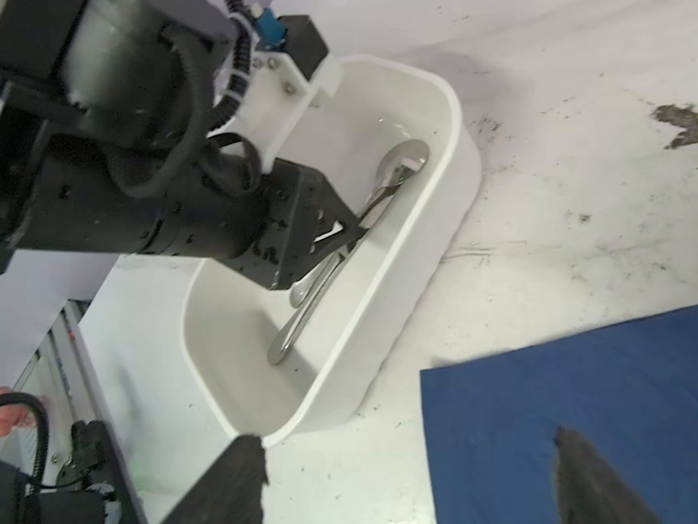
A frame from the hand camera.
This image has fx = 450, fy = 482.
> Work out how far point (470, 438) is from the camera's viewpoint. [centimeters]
25.9 centimeters or so.
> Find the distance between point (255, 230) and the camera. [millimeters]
259 millimeters or so.
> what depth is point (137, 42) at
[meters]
Approximately 0.153 meters.
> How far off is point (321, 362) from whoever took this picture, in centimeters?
Roughly 34.7 centimeters.
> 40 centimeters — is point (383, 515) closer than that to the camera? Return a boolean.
True
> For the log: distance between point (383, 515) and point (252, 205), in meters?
I get 0.188 meters.
